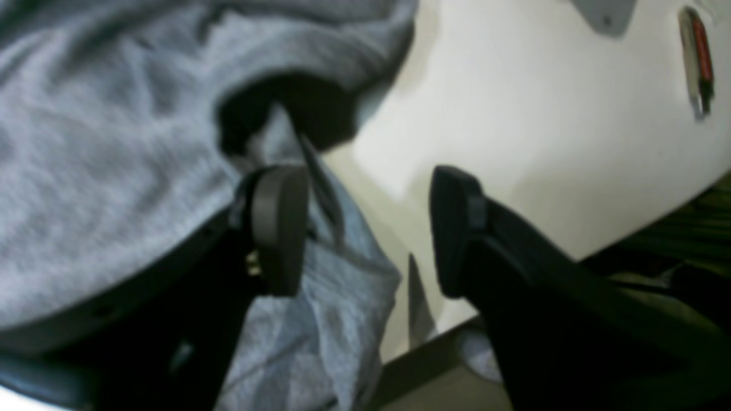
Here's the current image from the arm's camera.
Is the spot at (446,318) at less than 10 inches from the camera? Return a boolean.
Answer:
true
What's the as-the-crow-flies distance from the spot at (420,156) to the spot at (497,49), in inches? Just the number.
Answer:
2.9
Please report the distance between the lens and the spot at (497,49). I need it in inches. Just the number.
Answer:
7.0
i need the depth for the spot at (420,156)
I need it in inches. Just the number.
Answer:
7.0
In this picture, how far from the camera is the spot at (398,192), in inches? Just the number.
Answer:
7.0
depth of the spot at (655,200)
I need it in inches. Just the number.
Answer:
7.4
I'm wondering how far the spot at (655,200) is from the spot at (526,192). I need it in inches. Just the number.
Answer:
3.2
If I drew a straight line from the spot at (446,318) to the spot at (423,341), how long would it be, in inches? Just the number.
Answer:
0.8
